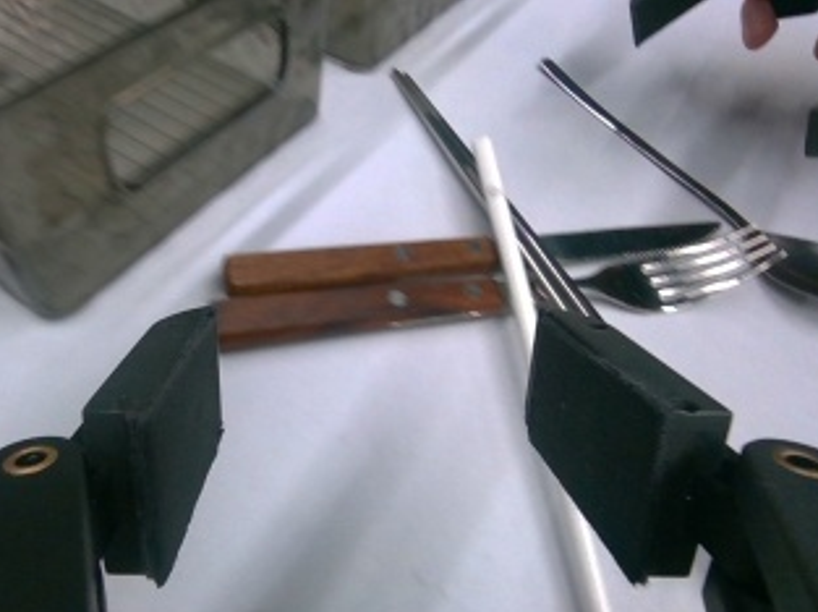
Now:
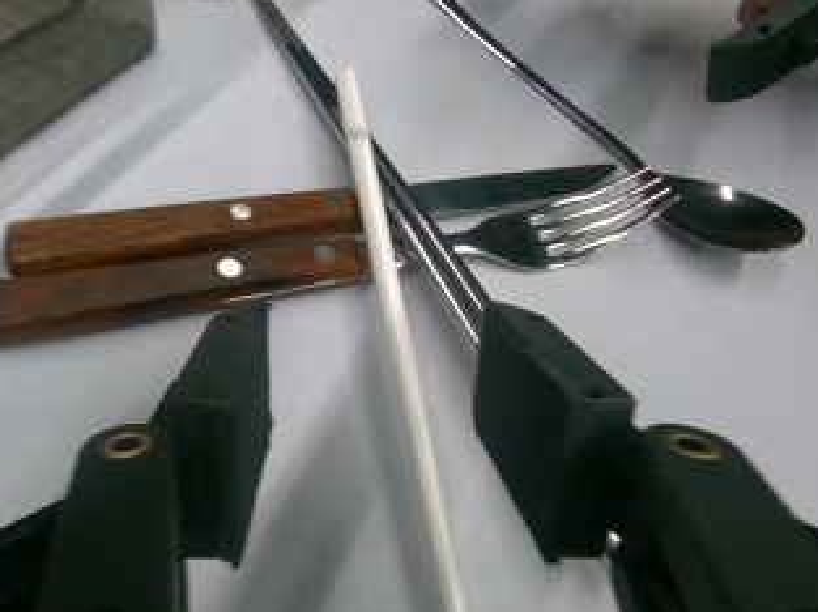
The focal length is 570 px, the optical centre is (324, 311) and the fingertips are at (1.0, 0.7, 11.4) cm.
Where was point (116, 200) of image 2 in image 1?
[298, 240]
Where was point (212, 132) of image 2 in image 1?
[369, 186]
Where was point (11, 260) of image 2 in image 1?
[230, 283]
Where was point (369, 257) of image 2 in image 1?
[509, 295]
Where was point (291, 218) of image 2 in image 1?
[443, 260]
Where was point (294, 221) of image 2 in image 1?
[445, 262]
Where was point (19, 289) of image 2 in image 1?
[237, 306]
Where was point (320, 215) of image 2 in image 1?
[465, 259]
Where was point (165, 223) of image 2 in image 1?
[345, 260]
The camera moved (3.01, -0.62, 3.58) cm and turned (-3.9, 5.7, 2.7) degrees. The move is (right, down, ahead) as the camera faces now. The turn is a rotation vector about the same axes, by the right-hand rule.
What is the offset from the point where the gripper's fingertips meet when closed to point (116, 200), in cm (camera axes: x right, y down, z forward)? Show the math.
Same point in image 1: (298, 240)
Lens distortion: small
Without the rotation = (298, 240) rotated by (3.9, -5.7, -2.7) degrees = (236, 202)
Shift in x = 236 - 116 = 120 px
Pixels from centre = 236 - 324 = -88 px
Depth = (focal length × move right - pixels from centre × move ahead) / shift = (570 × 3.01 - (-88) × 3.58) / 120 = (1715.7 - (-315.04)) / 120 = 2030.74 / 120 = 16.9 cm
Right of the camera = (x - centre x) × depth / focal length = (116 - 324) × 16.9 / 570 = -6.2 cm
Down from the camera = (y - centre y) × depth / focal length = (200 - 311) × 16.9 / 570 = -3.3 cm
Offset = (right, down, depth) - fingertips = (-6.2, -3.3, 16.9) - (1.0, 0.7, 11.4) = (-7.2, -4.0, 5.5) cm
Between the fingers? no
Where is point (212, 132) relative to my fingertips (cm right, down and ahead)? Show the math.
Same point in image 1: (369, 186)
Lens distortion: small
Without the rotation = (369, 186) rotated by (3.9, -5.7, -2.7) degrees = (306, 144)
Shift in x = 306 - 212 = 94 px
Pixels from centre = 306 - 324 = -18 px
Depth = (focal length × move right - pixels from centre × move ahead) / shift = (570 × 3.01 - (-18) × 3.58) / 94 = (1715.7 - (-64.44)) / 94 = 1780.14 / 94 = 18.9 cm
Right of the camera = (x - centre x) × depth / focal length = (212 - 324) × 18.9 / 570 = -3.7 cm
Down from the camera = (y - centre y) × depth / focal length = (132 - 311) × 18.9 / 570 = -5.9 cm
Offset = (right, down, depth) - fingertips = (-3.7, -5.9, 18.9) - (1.0, 0.7, 11.4) = (-4.7, -6.6, 7.5) cm
Between the fingers? no
